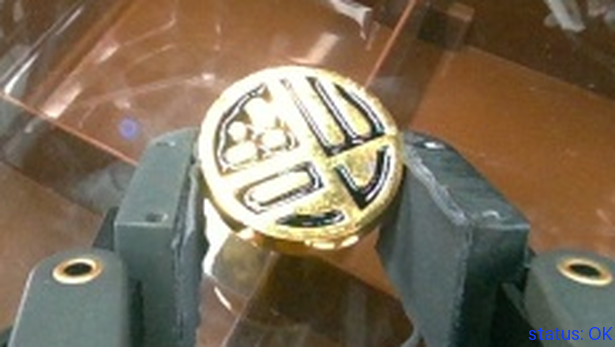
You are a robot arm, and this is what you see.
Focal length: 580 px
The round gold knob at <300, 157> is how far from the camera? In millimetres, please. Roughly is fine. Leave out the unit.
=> 95
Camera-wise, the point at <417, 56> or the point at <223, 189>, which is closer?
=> point at <223, 189>
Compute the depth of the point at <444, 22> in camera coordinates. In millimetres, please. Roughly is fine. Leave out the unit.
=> 218
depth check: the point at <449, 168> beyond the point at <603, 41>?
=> No
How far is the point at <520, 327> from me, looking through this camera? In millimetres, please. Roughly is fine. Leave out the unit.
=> 75
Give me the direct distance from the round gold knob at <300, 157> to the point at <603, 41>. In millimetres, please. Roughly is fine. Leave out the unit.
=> 152
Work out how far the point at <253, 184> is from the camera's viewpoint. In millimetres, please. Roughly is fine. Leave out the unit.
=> 93
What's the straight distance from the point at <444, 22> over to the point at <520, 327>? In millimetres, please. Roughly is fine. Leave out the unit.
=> 163
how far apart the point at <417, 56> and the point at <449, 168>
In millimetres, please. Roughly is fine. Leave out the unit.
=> 138
